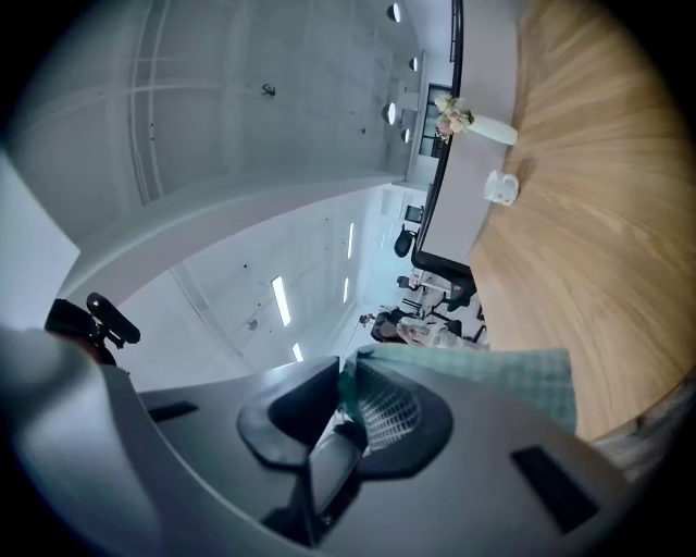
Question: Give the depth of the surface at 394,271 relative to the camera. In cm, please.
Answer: about 578.1 cm

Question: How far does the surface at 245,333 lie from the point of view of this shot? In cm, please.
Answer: about 309.0 cm

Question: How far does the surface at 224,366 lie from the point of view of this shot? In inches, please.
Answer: about 103.6 in

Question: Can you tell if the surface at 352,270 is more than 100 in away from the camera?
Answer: yes

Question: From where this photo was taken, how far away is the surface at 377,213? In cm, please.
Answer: about 516.6 cm

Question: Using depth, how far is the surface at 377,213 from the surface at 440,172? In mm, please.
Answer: about 4882 mm

